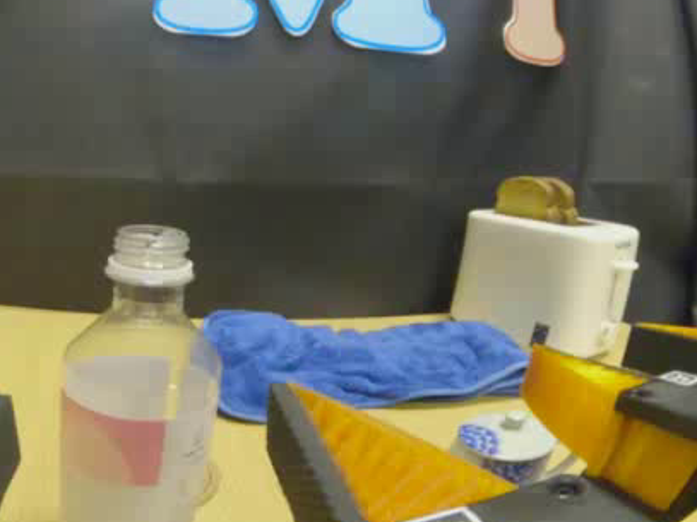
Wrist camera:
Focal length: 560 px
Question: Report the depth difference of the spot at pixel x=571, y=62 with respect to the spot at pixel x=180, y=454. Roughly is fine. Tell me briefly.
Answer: Just about 61 centimeters.

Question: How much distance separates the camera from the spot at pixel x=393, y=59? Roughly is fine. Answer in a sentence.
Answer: I'd estimate 65 centimeters.

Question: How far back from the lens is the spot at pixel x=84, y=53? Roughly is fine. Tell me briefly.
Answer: About 50 centimeters from the camera.

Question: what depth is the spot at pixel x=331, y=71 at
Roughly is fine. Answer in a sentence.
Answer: It's roughly 62 centimeters from the lens.

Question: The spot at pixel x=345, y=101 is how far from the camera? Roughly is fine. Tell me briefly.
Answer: Depth: 63 centimeters.

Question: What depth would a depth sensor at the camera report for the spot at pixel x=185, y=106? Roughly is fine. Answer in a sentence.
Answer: Its depth is about 56 centimeters.

